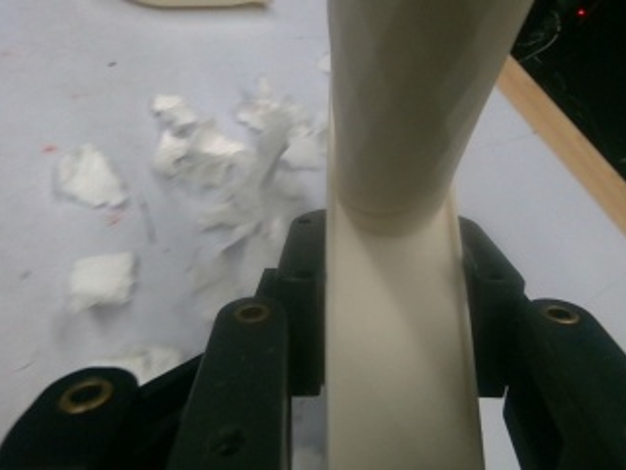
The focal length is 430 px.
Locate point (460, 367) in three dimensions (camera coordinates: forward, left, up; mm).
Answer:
(74, -26, -23)

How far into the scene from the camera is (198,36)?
258 millimetres

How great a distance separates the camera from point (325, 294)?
84 mm

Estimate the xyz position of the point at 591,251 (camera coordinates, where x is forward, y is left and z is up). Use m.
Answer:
(0.265, -0.183, -0.011)

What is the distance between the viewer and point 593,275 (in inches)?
9.97

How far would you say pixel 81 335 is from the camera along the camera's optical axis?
0.511ft

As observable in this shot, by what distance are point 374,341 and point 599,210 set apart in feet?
0.958

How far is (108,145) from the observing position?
20.0cm

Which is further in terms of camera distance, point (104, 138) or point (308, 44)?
point (308, 44)

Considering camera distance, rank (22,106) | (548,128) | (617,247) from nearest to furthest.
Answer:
(22,106) < (617,247) < (548,128)

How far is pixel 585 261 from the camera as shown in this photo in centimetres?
25.8

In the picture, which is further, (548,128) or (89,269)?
(548,128)

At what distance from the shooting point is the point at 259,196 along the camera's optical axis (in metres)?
0.210

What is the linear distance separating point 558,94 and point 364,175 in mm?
1918

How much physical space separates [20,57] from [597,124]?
1779 mm

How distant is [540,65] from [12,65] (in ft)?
6.205

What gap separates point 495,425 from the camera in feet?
0.597
